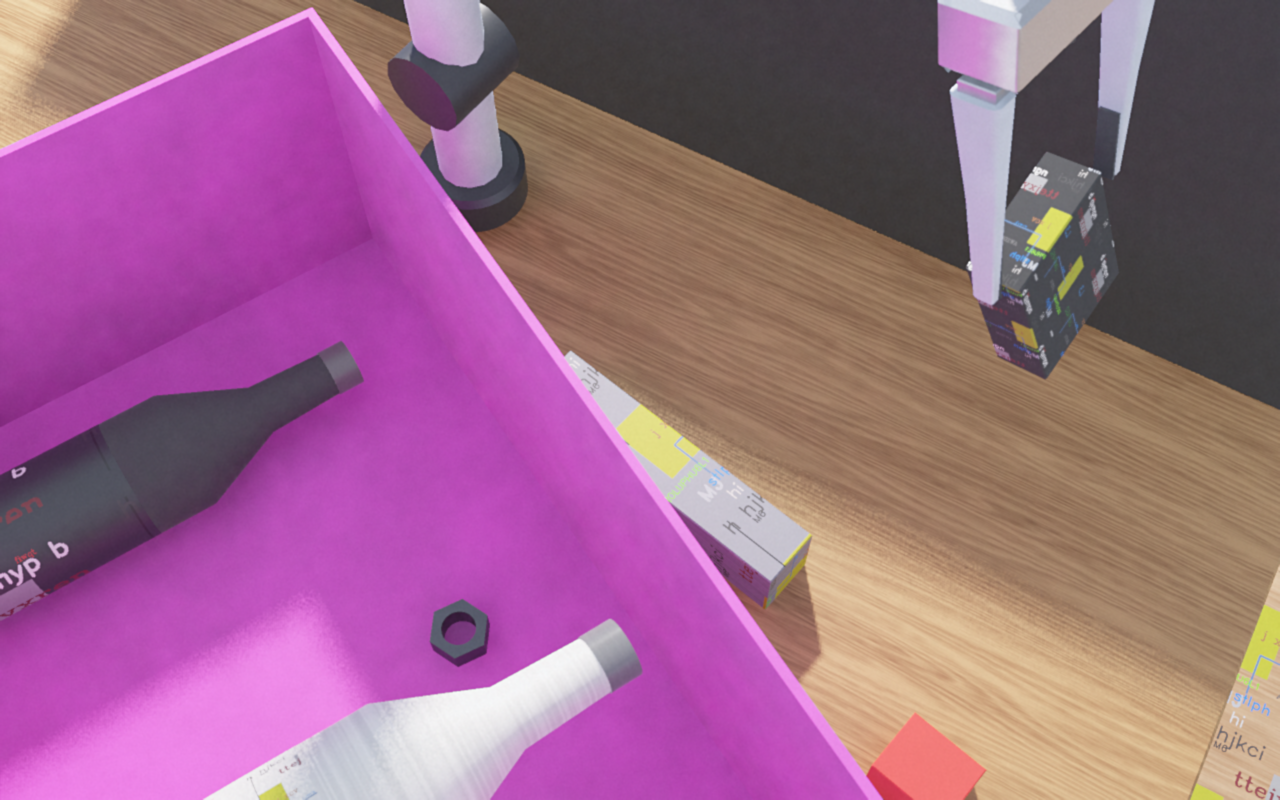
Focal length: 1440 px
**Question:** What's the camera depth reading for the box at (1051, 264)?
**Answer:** 0.65 metres.

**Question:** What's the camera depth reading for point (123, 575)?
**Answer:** 0.88 metres.

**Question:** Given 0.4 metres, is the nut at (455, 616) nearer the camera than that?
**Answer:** No.

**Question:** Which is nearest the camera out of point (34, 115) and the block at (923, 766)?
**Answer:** The block at (923, 766).

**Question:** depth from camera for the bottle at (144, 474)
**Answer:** 0.84 metres.

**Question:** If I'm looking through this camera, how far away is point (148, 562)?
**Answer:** 0.89 metres.

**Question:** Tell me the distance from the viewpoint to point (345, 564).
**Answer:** 0.89 metres.

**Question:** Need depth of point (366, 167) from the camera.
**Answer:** 0.89 metres.

